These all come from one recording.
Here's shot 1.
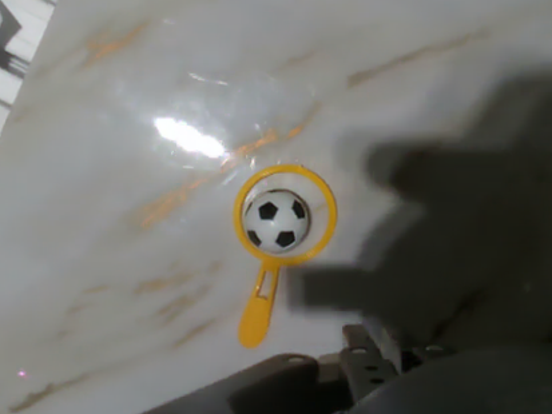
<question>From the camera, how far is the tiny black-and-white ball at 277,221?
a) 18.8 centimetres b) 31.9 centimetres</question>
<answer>b)</answer>
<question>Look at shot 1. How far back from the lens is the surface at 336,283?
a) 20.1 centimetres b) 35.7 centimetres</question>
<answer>b)</answer>
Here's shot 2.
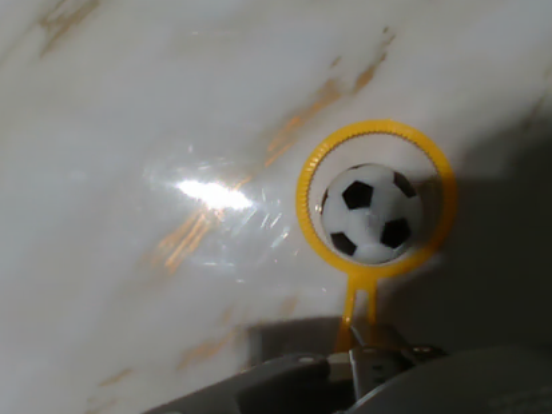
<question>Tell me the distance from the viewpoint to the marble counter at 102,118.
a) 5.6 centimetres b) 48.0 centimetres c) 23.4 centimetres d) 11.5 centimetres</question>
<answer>c)</answer>
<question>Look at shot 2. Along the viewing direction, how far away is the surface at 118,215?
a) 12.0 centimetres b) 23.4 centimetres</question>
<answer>b)</answer>
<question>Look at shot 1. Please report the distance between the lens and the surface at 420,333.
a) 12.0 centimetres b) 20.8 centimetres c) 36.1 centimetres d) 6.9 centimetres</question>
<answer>c)</answer>
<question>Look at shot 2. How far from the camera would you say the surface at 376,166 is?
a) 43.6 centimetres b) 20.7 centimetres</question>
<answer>b)</answer>
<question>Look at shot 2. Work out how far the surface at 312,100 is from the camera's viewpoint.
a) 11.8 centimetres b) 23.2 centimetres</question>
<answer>b)</answer>
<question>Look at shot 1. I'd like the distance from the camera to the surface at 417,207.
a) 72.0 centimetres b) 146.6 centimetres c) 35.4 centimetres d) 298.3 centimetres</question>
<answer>c)</answer>
